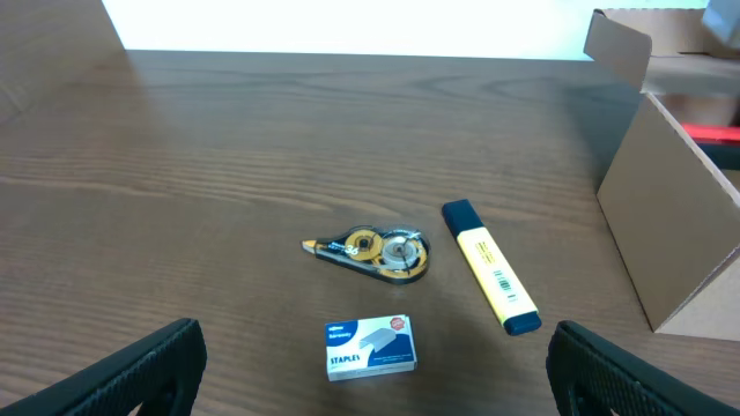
(1) In this picture, how far from the camera is the yellow highlighter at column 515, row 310?
A) 23.9cm
B) 36.4cm
Solution: A) 23.9cm
(2) Estimate how far the yellow highlighter sits to the left or right of the gripper tips.
A) left 9.1cm
B) right 9.1cm
Solution: B) right 9.1cm
